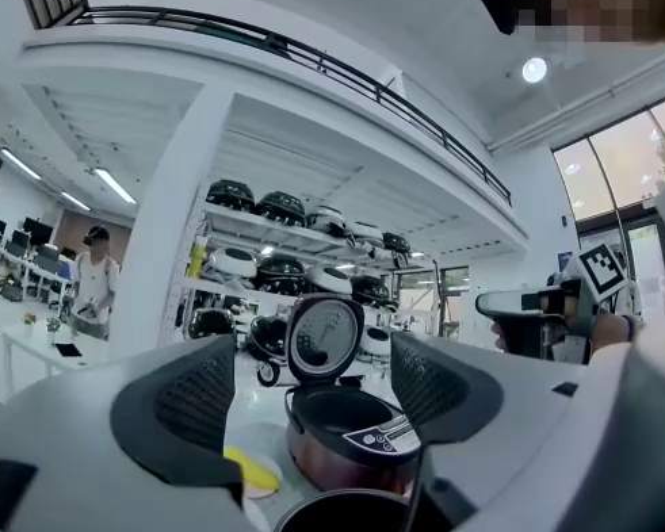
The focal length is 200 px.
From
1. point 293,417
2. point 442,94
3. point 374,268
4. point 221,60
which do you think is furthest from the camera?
point 442,94

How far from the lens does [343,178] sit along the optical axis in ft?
7.712

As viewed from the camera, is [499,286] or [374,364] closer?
[374,364]

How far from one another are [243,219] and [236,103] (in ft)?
2.830

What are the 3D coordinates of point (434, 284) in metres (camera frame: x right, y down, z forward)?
(0.934, 0.189, 1.815)

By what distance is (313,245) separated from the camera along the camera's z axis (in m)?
1.646

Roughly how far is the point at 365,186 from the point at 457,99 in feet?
10.081

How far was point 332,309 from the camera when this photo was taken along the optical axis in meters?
0.624

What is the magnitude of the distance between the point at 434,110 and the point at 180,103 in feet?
12.530

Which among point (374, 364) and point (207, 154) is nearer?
point (207, 154)

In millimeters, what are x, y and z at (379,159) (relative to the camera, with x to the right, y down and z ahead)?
(423, -908, 1594)

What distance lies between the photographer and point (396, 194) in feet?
8.485

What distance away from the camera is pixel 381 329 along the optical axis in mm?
1717

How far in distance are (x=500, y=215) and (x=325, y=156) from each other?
280.8 centimetres

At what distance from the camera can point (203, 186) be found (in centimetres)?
95.9

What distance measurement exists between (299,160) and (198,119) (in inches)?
52.66

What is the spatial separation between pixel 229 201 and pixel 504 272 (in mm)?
4982

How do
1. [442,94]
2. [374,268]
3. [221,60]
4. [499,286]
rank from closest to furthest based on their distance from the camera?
[221,60]
[374,268]
[442,94]
[499,286]

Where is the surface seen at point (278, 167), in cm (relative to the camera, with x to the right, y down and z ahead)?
(-64.5, -118.5, 221.4)

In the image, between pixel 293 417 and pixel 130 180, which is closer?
pixel 293 417

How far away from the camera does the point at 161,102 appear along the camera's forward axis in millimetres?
1120

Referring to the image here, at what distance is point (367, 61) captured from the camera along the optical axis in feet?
8.519

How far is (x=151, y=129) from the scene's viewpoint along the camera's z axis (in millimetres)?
1431
